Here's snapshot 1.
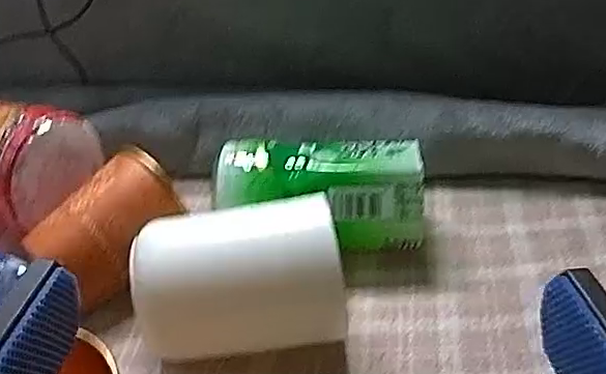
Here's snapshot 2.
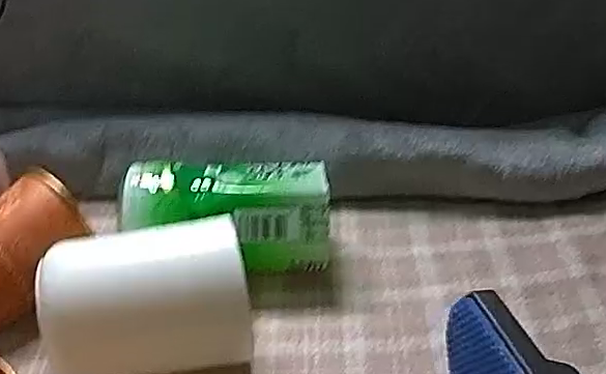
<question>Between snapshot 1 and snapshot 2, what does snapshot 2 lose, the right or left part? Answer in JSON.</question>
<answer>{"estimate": "left"}</answer>
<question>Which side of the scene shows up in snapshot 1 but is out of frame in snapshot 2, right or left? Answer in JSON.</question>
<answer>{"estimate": "left"}</answer>
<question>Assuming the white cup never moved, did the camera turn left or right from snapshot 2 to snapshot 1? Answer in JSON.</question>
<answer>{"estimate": "left"}</answer>
